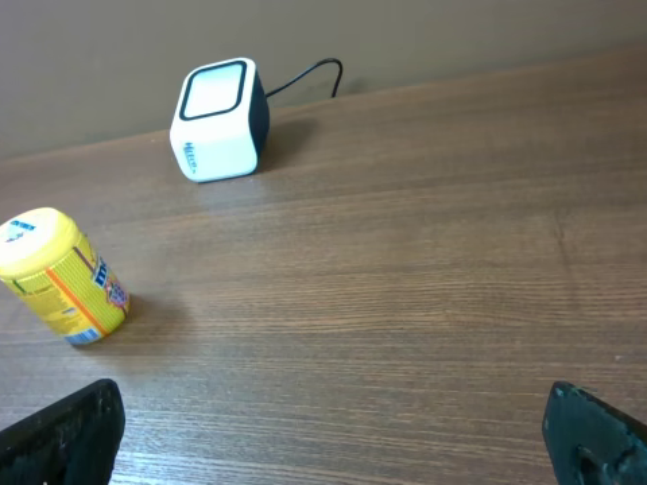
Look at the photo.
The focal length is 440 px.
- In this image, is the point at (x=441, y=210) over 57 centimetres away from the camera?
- no
